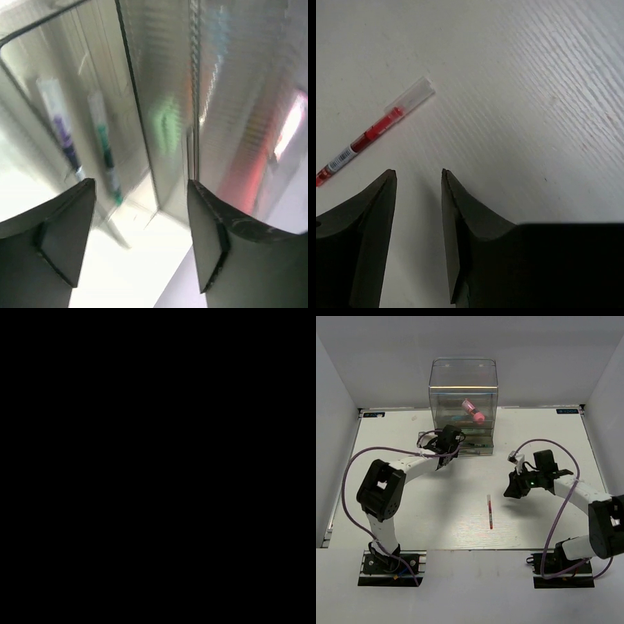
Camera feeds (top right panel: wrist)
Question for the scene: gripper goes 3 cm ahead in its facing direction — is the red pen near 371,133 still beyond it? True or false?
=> true
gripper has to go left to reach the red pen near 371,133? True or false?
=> true
